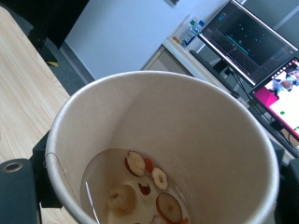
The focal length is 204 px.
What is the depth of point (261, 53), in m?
1.483
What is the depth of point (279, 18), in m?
1.645
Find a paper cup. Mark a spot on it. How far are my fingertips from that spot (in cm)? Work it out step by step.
Where the fingertips would meet: at (146, 123), depth: about 11.2 cm
Paper cup: at (166, 154), depth: about 12.6 cm
Ahead = object depth - fingertip depth = 12.6 - 11.2 = 1.4 cm
Right of the fingertips: about 1.4 cm
Down from the fingertips: about 2.0 cm
Distance = sqrt(ahead^2 + right^2 + down^2) = sqrt(1.4^2 + 1.4^2 + 2.0^2) = 2.8 cm
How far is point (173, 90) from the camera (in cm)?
10.1
